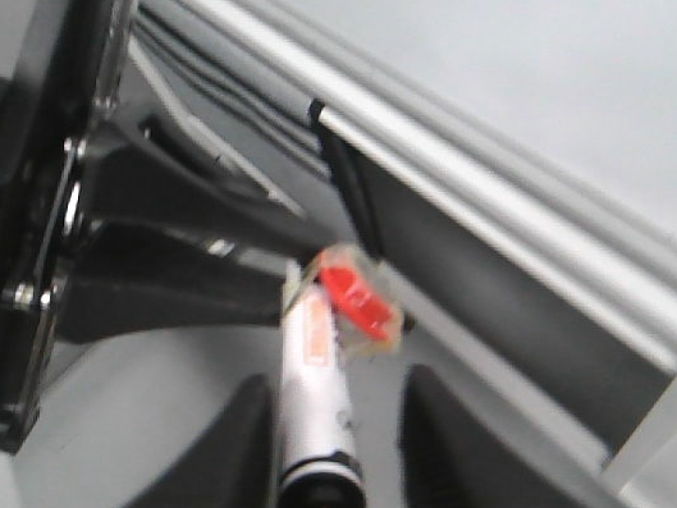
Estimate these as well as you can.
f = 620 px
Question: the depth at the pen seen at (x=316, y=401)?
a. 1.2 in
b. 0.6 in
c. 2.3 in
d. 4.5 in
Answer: d

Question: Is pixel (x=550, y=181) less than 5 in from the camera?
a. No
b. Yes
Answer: a

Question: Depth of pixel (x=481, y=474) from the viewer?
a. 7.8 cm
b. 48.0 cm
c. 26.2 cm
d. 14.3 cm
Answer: a

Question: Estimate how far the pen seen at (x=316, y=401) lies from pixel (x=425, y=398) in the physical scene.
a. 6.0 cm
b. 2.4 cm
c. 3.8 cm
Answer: b

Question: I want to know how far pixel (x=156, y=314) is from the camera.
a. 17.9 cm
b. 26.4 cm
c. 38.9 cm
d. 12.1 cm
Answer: a

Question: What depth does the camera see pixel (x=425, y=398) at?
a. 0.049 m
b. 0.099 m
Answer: b

